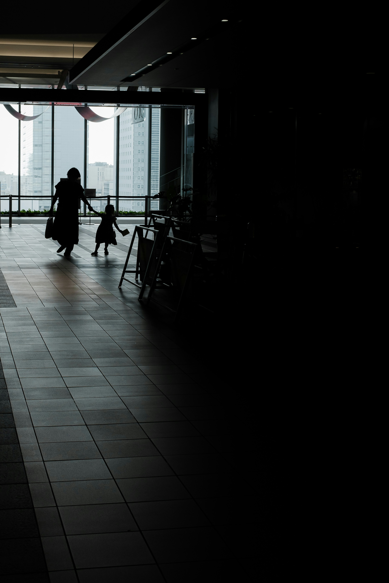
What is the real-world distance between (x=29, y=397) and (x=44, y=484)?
130 centimetres

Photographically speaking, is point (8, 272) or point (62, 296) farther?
point (8, 272)

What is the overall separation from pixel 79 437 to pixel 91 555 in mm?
1205

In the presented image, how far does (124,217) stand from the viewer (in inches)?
951

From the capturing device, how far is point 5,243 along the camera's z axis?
14656 mm

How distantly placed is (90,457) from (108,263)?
8.31 m

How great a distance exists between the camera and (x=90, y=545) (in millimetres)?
2506

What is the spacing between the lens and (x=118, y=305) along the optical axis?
756 cm

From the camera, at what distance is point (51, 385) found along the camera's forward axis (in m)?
4.52

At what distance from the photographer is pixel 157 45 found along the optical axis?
816 centimetres

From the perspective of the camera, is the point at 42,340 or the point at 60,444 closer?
the point at 60,444

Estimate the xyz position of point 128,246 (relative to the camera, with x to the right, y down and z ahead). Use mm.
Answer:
(-1463, -982, 14570)

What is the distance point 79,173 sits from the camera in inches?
466

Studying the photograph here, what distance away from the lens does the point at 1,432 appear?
11.9 feet

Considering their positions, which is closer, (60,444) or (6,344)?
(60,444)

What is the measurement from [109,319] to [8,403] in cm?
269

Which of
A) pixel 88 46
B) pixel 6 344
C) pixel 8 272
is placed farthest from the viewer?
pixel 88 46

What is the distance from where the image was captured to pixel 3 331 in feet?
20.1

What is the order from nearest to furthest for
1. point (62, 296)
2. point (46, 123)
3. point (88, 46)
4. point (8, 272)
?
point (62, 296) < point (8, 272) < point (88, 46) < point (46, 123)

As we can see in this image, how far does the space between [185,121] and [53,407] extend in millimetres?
16347

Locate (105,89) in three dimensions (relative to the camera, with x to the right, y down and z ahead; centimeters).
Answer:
(-202, -457, 1498)

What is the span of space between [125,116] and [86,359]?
20.8m

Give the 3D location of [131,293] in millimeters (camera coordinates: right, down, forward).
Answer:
(-808, 22, 8492)
